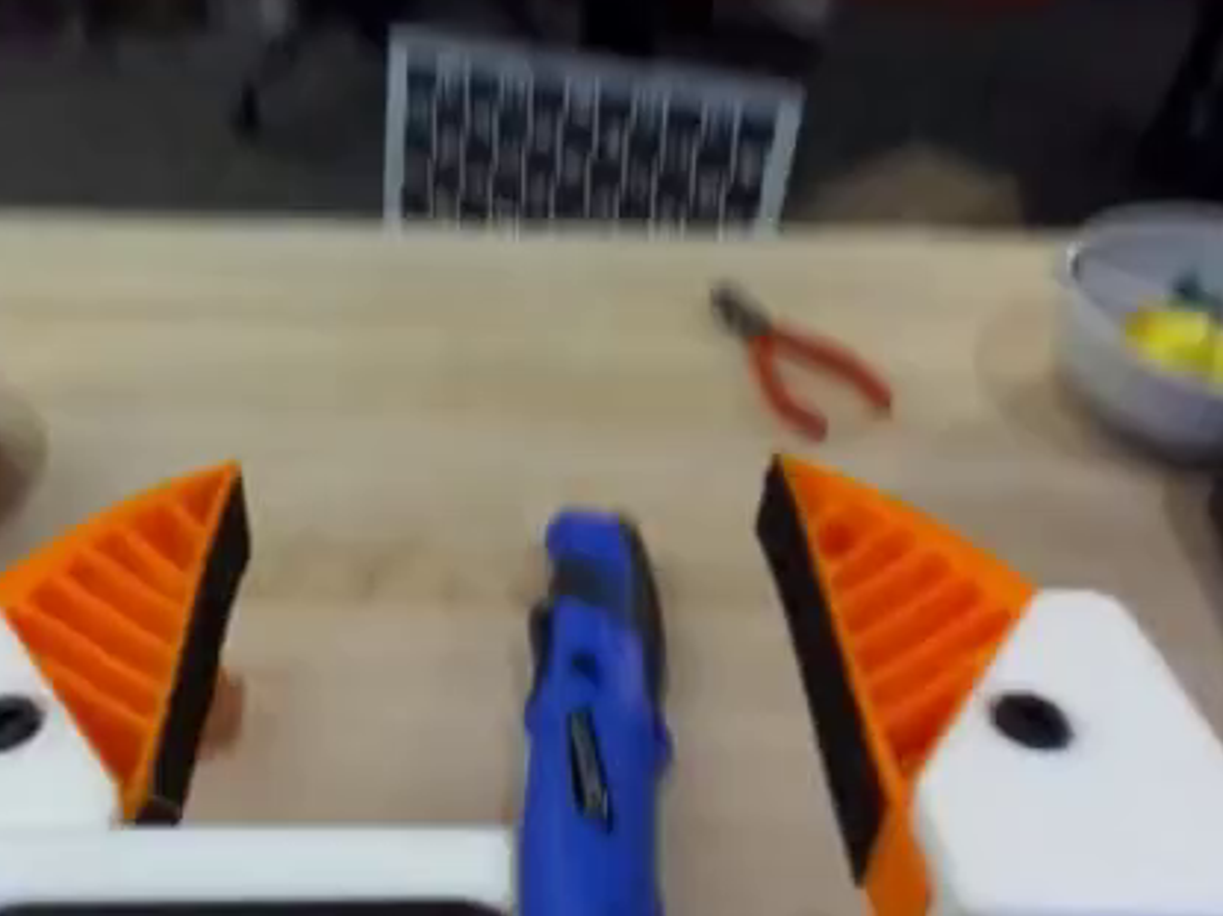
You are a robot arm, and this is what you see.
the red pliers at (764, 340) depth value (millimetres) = 617
